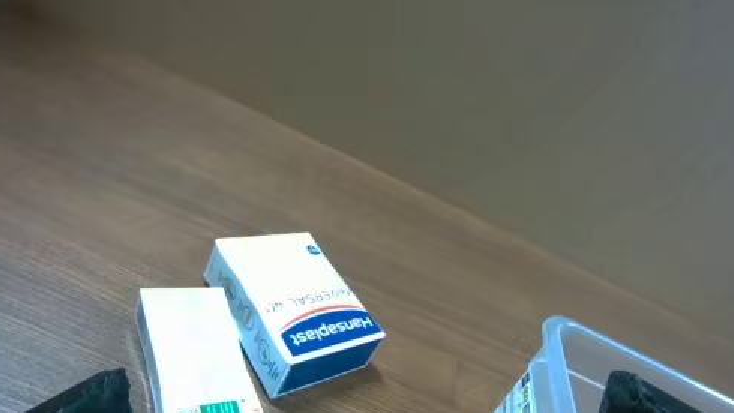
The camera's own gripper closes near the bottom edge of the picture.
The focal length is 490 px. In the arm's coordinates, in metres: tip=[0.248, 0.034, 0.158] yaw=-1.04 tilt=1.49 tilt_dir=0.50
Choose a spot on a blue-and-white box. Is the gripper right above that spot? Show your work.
Blue-and-white box: at (312, 335)
Going straight down, the gripper lands: below the picture
Offset right in the picture ≈ 0.021 m
Offset up in the picture ≈ 0.151 m
Picture right, in the arm's axes = (cos(yaw), sin(yaw)) = (cos(-1.04), sin(-1.04)) = (0.506, -0.862)
Picture up, in the arm's axes = (-sin(yaw), cos(yaw)) = (0.862, 0.506)
Move = offset right · picture right + offset up · picture up = 0.021 · (0.506, -0.862) + 0.151 · (0.862, 0.506) = (0.141, 0.058) m
Target = tip + move = (0.248, 0.034) + (0.141, 0.058) = (0.389, 0.092) m
Distance to move = √(0.141² + 0.058²) = 0.152 m
Lined up (within 0.02 m)? 0.152 ≥ 0.02, so no
